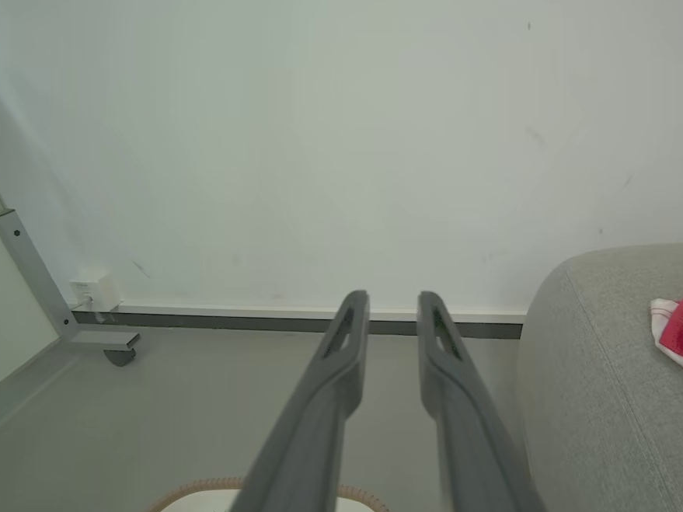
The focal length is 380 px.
**Question:** how far apart the point at (144, 179) and the point at (541, 361)
In inches, please. No need to be exact. Tell me briefly.
**Answer:** Somewhere around 32 in.

**Question:** how far apart the point at (29, 318) and the point at (89, 231)
In inches, please. No need to be exact. Tell me briefly.
**Answer:** Somewhere around 9 in.

**Question:** how far apart the point at (334, 294) and the point at (10, 121)
In inches, please. No need to be exact. Tell me briefly.
**Answer:** Somewhere around 30 in.

**Question:** What's the distance from my viewpoint to the point at (89, 231), in inches? No need to be exact. Tell me briefly.
**Answer:** Depth: 38 in.

**Question:** Estimate the camera's range to the point at (29, 318). In inches, please. No need to be exact. Tell me briefly.
**Answer:** Around 34 in.

**Question:** Guess how far the point at (10, 121) is from the lens. In inches, please. No need to be exact. Tell me briefly.
**Answer:** 35 in or so.

